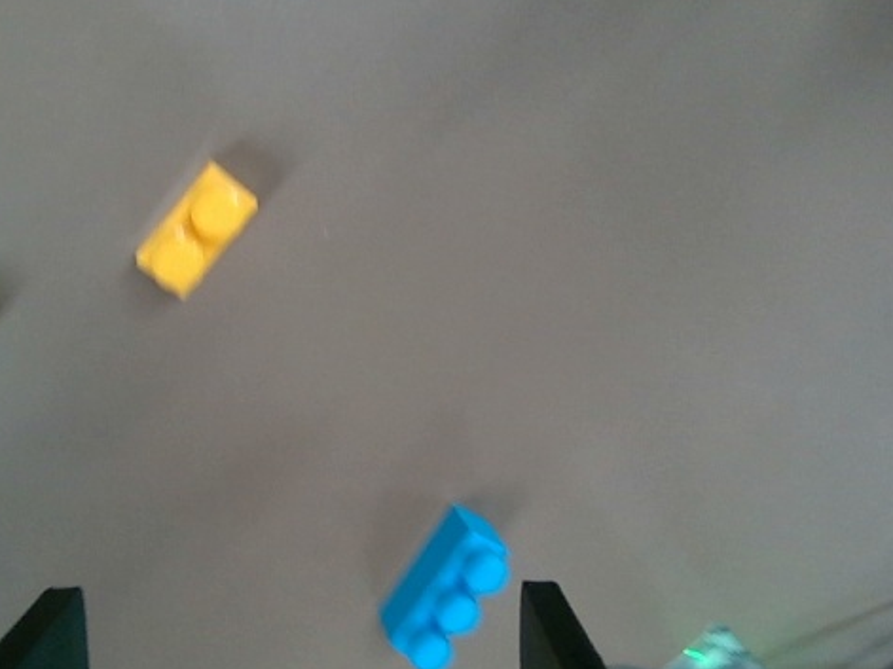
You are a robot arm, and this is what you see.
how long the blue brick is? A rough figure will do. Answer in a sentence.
Taking its longest dimension, the blue brick measures about 0.10 m.

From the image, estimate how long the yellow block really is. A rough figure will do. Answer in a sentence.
Tip to tip, the yellow block measures about 0.07 m.

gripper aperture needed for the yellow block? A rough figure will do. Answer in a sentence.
The yellow block has a width of 0.03 m.

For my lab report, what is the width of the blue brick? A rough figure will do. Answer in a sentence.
The width across the blue brick works out to 0.06 m.

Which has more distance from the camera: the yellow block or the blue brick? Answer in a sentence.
For the blue brick versus the yellow block, the deeper object is the blue brick.

